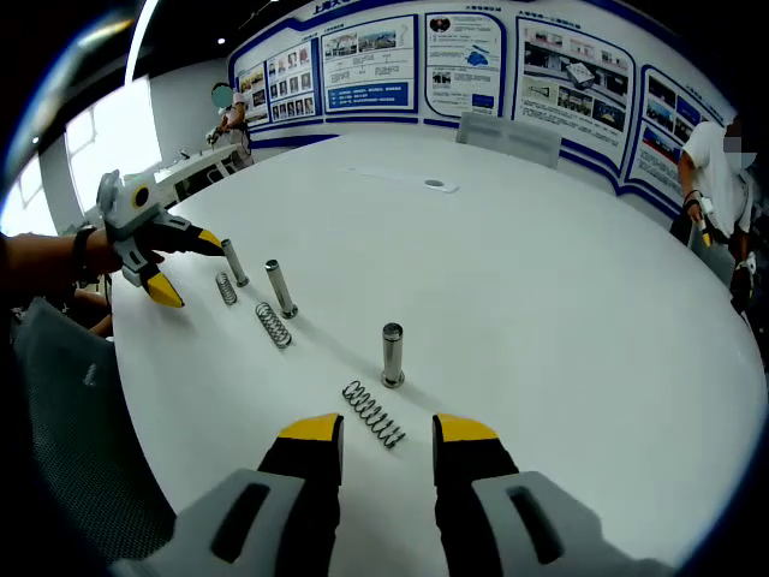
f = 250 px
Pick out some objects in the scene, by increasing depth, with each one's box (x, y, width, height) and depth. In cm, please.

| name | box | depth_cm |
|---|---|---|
| metal pin | [381, 322, 24, 66] | 16.5 |
| metal spring | [342, 380, 64, 70] | 16.8 |
| metal spring | [255, 302, 37, 47] | 21.4 |
| metal pin | [266, 260, 32, 59] | 21.7 |
| metal spring | [215, 272, 22, 33] | 23.6 |
| metal pin | [221, 238, 28, 49] | 25.1 |
| gray chair | [455, 113, 106, 56] | 71.3 |

